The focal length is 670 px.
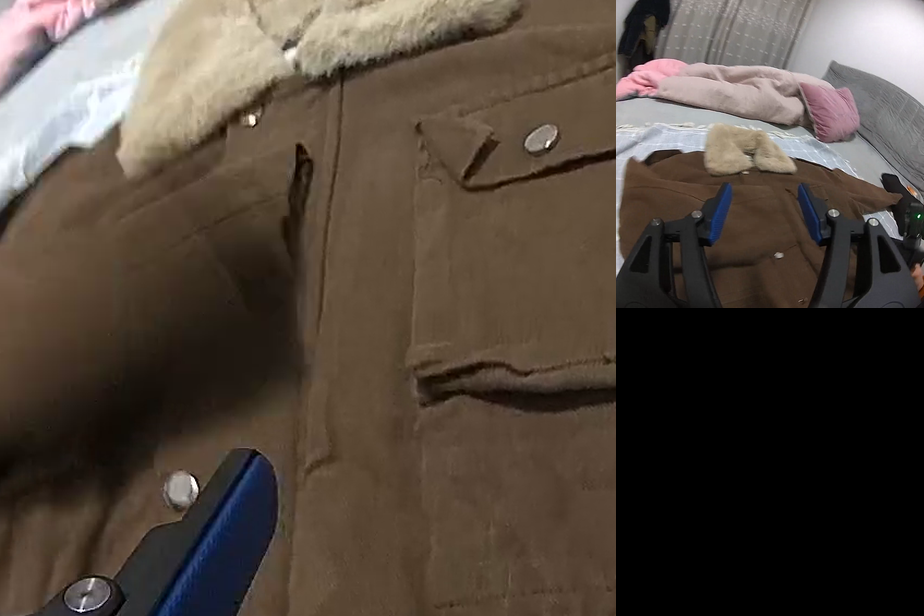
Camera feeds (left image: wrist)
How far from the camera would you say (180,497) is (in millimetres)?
240

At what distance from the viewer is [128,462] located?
26.5cm

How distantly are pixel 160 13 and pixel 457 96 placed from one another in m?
0.51

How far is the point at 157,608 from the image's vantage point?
7.8 centimetres

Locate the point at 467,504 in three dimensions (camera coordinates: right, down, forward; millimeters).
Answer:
(42, 55, 178)

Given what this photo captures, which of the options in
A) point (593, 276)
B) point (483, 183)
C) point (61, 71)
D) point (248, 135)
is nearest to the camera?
point (593, 276)

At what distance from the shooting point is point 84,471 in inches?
10.84

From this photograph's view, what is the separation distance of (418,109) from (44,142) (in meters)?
0.41

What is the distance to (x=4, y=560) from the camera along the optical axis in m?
0.27

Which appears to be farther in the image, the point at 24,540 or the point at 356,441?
the point at 24,540

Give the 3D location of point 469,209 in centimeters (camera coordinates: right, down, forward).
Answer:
(5.8, -3.5, 23.5)

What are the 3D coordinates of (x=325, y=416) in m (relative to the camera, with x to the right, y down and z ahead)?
(0.005, 0.035, 0.219)

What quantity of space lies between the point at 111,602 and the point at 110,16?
0.85 metres

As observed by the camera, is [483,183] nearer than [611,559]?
No

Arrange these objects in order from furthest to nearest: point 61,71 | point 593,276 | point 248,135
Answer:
point 61,71 → point 248,135 → point 593,276

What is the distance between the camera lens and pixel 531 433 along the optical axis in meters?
0.18

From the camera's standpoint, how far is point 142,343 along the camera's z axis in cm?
25.6

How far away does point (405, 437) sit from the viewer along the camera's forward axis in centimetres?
20.1

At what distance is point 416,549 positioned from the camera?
0.18 meters

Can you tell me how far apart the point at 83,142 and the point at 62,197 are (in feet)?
0.33

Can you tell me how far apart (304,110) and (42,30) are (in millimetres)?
728

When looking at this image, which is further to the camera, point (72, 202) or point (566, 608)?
point (72, 202)

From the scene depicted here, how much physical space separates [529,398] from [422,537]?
5.1cm
